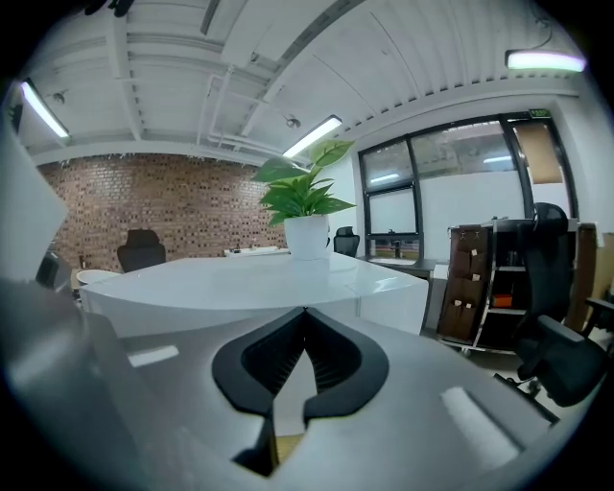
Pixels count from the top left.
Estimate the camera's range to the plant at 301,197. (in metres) 0.30
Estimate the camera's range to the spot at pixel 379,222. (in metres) 2.38
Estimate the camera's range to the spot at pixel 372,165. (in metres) 2.37
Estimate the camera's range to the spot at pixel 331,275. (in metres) 0.19
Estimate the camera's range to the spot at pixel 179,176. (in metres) 1.80
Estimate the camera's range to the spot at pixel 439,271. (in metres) 1.21
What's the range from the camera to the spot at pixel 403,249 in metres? 2.07
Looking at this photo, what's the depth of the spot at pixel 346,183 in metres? 2.52
